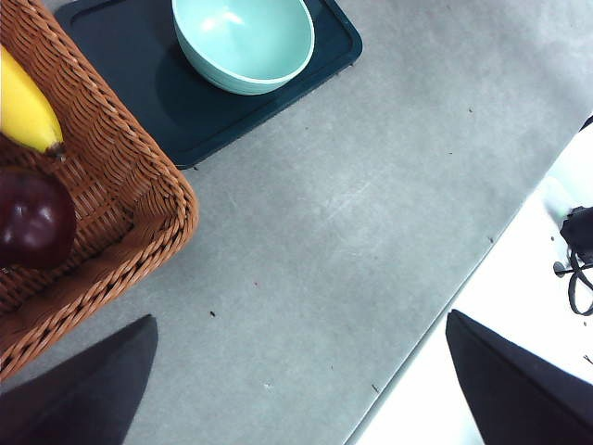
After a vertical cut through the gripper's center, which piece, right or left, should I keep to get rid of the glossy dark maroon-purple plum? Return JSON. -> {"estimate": "right"}
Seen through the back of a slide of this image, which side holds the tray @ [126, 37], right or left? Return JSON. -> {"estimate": "right"}
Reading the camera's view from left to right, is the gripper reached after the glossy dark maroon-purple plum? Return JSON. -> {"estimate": "yes"}
